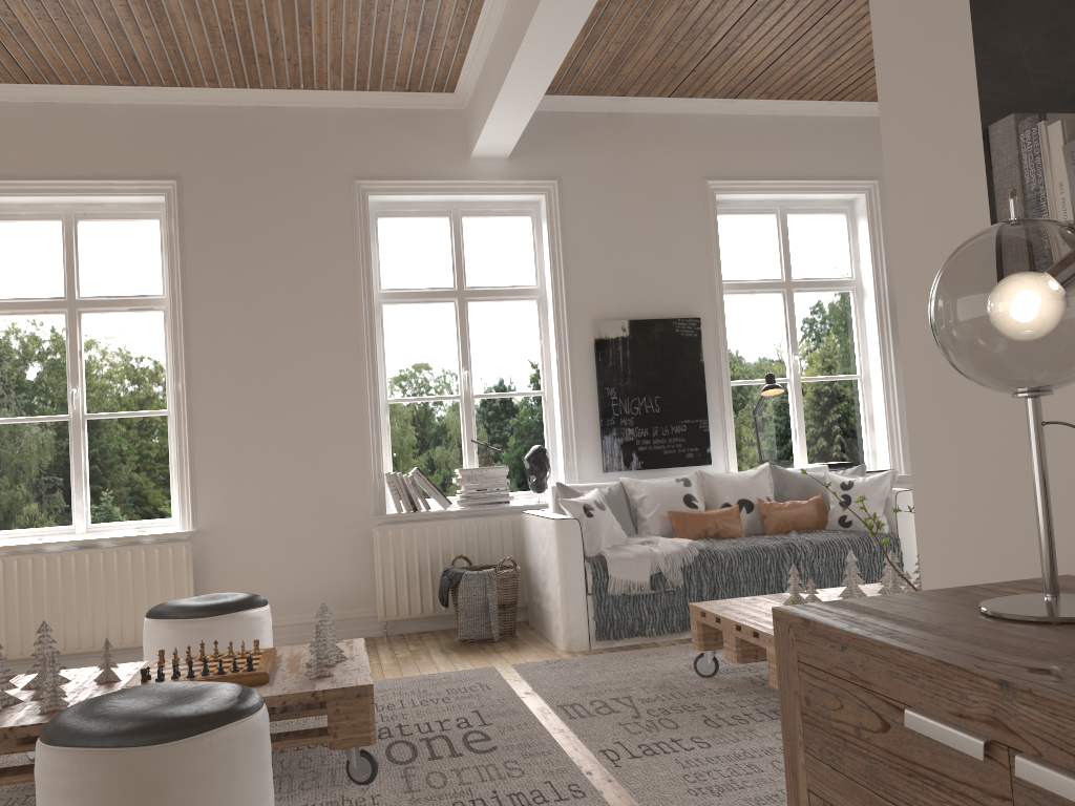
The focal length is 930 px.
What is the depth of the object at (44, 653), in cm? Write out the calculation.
Opposite edges: (41, 624), (40, 689)
True size ~ 21.4 cm
Apparent size = sqrt((41 - 40)**2 + (689 - 624)**2) = 65 px
Depth = focal length * true size / apparent size = 930 * 21.4 / 65 = 306.2 cm
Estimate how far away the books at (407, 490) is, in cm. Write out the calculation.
Opposite edges: (398, 472), (415, 512)
True size ~ 24.7 cm
Apparent size = sqrt((415 - 398)**2 + (512 - 472)**2) = 43 px
Depth = focal length * true size / apparent size = 930 * 24.7 / 43 = 534.2 cm
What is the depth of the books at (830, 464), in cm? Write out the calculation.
Opposite edges: (807, 464), (858, 464)
True size ~ 32.5 cm
Apparent size = 858 - 807 = 51 px
Depth = focal length * true size / apparent size = 930 * 32.5 / 51 = 592.6 cm
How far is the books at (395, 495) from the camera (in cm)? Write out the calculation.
Opposite edges: (387, 472), (401, 513)
True size ~ 24.9 cm
Apparent size = sqrt((401 - 387)**2 + (513 - 472)**2) = 43 px
Depth = focal length * true size / apparent size = 930 * 24.9 / 43 = 538.5 cm
